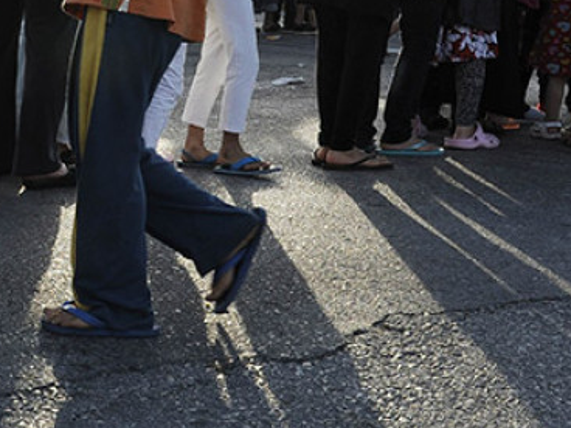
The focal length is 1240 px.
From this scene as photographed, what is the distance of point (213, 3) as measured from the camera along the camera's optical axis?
549 centimetres

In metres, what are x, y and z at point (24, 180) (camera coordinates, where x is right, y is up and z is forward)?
(-1.06, 0.13, 4.96)

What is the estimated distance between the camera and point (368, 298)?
369 centimetres

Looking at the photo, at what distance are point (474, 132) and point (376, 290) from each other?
3.09 metres

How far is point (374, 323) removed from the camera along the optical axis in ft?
11.3

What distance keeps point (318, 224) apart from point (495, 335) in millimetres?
1339

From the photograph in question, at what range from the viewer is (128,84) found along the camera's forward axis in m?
3.00

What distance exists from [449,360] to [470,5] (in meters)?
3.53

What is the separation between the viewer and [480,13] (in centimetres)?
640

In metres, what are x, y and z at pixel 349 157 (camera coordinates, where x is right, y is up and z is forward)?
(0.28, 0.26, 5.78)

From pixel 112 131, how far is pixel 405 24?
3257mm

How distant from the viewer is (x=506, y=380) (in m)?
3.07

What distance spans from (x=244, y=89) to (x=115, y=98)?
253 cm

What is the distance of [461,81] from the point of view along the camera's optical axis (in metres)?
6.68

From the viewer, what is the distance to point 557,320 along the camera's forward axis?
3.60 meters

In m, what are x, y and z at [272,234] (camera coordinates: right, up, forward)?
(-0.05, -0.07, 4.42)

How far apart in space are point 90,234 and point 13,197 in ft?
5.85

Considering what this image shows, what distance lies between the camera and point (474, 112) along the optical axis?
264 inches
